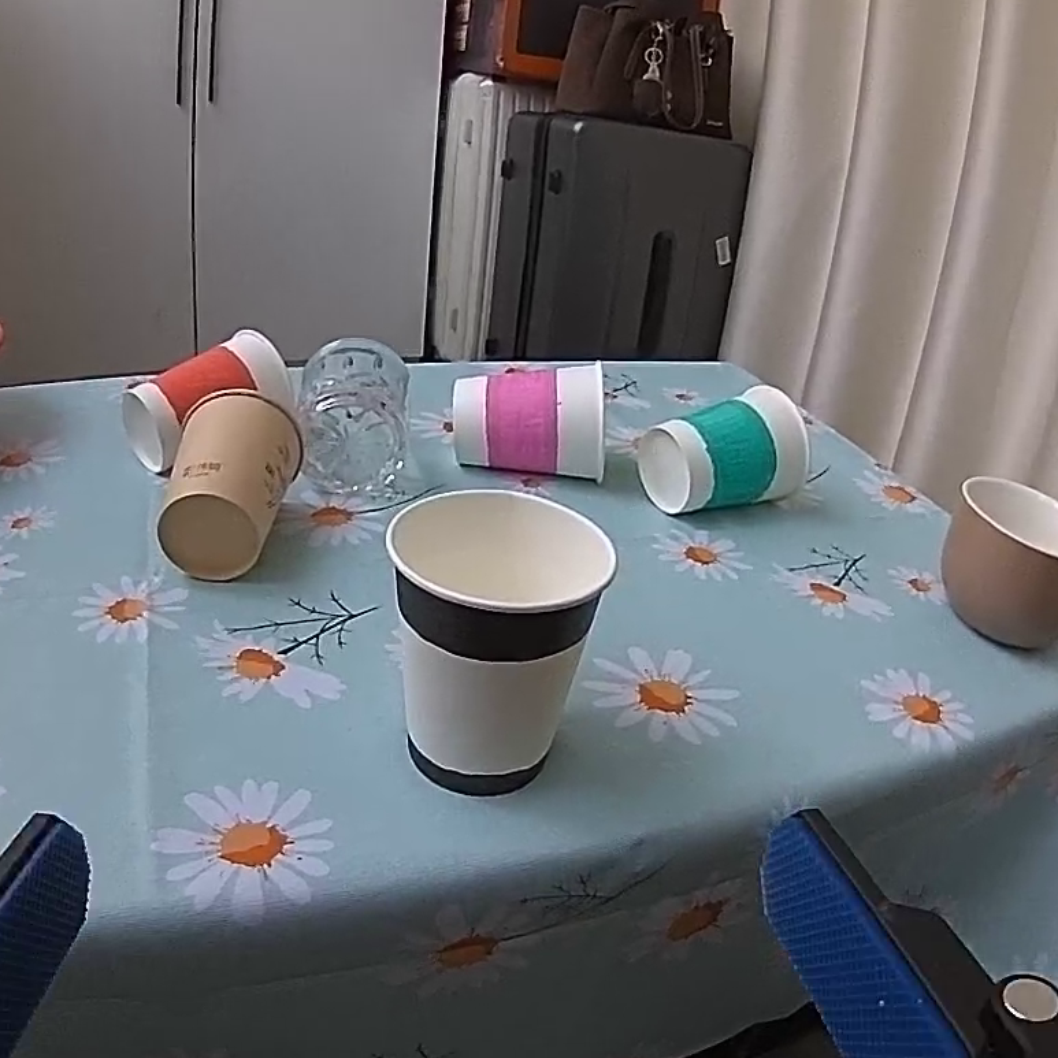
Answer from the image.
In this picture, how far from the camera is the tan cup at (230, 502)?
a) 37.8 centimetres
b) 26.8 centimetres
a)
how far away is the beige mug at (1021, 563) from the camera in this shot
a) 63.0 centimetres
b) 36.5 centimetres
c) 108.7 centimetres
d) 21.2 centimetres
b)
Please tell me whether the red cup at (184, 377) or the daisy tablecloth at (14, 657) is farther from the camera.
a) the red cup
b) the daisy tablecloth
a)
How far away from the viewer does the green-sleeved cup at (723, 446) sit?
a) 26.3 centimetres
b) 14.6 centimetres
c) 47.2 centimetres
c)
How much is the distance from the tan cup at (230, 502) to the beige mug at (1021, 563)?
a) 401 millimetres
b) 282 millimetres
a)
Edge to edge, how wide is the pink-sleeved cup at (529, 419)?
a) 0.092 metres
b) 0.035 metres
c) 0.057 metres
a)
